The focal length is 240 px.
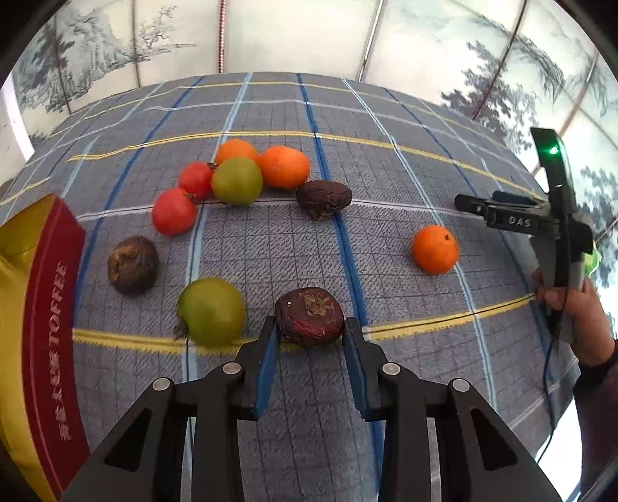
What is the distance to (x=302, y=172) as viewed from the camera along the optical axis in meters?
0.166

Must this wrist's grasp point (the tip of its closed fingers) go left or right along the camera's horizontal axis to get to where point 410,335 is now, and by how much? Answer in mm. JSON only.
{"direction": "right", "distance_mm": 65}

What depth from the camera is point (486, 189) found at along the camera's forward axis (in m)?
0.267

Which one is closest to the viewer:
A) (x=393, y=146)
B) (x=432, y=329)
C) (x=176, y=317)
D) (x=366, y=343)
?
(x=366, y=343)

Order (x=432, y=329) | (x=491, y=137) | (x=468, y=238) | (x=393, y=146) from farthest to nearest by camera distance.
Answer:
(x=491, y=137) → (x=393, y=146) → (x=468, y=238) → (x=432, y=329)

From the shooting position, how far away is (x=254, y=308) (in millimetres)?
134

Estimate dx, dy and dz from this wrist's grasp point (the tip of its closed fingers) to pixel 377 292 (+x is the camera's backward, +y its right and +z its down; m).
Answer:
(-0.021, 0.045, -0.014)

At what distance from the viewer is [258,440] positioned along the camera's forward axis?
93mm

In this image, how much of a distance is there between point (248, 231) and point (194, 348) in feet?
0.282

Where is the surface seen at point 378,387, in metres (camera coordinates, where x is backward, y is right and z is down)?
(-0.068, 0.023, 0.042)

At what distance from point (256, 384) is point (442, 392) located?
0.063 metres

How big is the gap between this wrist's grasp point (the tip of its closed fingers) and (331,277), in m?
0.035

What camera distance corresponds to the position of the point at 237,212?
0.555 ft

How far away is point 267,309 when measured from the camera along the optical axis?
5.31 inches

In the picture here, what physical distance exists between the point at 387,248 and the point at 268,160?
0.364 feet

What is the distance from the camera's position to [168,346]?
113mm

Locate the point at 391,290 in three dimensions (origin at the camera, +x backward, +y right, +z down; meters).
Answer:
(-0.154, 0.055, 0.021)

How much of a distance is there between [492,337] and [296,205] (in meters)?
0.196

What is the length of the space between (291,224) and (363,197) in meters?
0.072

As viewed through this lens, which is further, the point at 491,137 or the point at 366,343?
the point at 491,137

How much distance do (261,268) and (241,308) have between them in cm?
4.2

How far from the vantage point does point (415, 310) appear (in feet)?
0.489

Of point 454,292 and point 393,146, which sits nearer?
point 454,292

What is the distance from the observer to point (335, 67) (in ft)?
2.053

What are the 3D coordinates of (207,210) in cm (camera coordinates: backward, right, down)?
(-16.6, -7.8, -3.9)

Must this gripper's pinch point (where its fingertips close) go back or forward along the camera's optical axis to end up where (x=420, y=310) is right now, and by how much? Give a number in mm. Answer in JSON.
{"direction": "forward", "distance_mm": 19}

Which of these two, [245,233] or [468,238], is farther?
[468,238]
